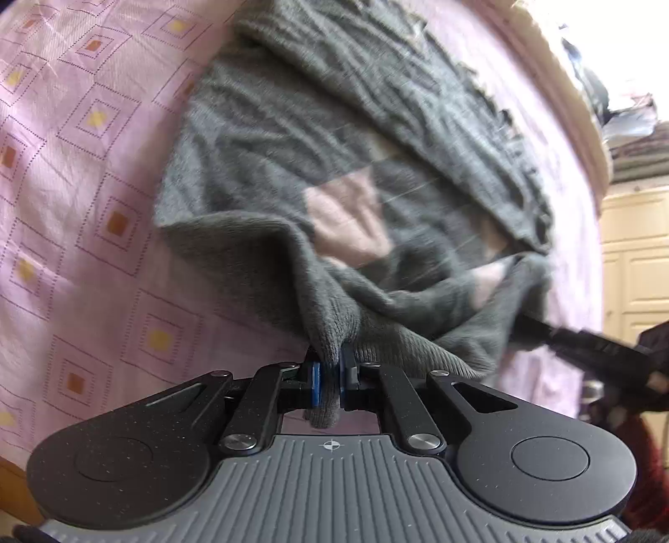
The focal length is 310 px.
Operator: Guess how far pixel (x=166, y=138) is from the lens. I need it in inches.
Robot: 5.1 inches
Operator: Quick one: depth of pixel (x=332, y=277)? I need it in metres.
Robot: 0.148 metres
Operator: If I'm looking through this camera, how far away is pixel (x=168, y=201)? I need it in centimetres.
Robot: 12.5 centimetres
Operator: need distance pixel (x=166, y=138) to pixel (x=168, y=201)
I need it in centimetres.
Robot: 3.7 centimetres
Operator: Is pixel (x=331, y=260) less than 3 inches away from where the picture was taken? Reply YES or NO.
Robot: NO
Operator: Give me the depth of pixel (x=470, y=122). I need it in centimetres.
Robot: 25.9 centimetres
